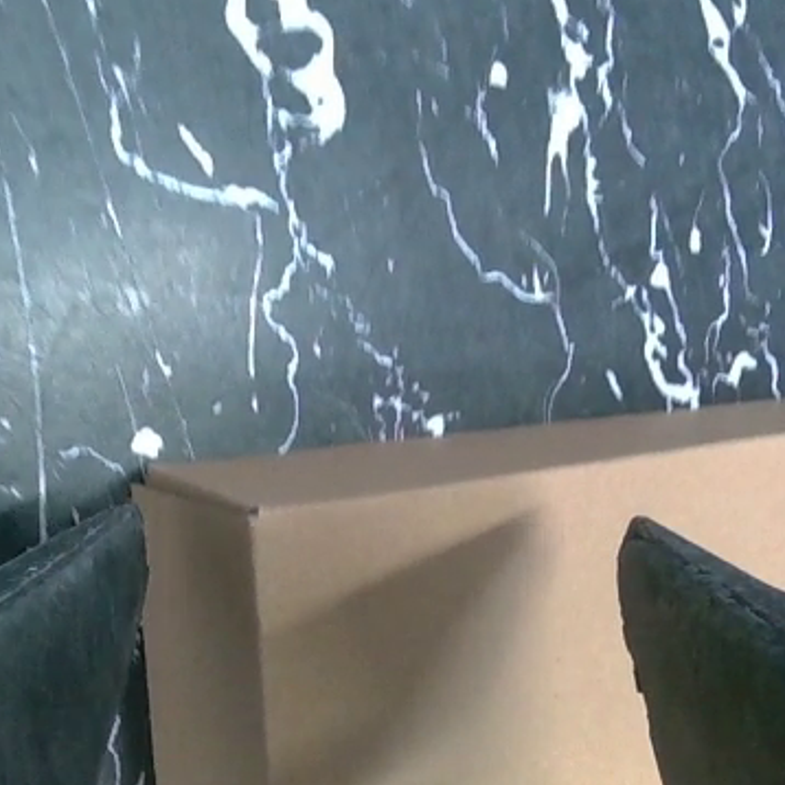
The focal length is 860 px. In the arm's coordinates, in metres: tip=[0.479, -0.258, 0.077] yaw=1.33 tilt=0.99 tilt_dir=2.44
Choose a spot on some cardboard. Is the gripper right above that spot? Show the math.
Cardboard: pixel (400, 726)
Spot straight below the gripper: (377, 535)
Error right in the picture: about 0.002 m
Error up in the picture: about -0.033 m
Picture right, in the arm's axes = (cos(yaw), sin(yaw)) = (cos(1.33), sin(1.33)) = (0.238, 0.971)
Picture up, in the arm's axes = (-sin(yaw), cos(yaw)) = (-0.971, 0.238)
Move = error right * picture right + error up * picture up = 0.002 * (0.238, 0.971) + (-0.033) * (-0.971, 0.238) = (0.033, -0.006) m
New position = tip + move = (0.479, -0.258) + (0.033, -0.006) = (0.512, -0.264) m
Distance to move = sqrt(0.033^2 + (-0.006)^2) = 0.034 m
Lined up (within 0.02 m)? 0.034 >= 0.02, so no
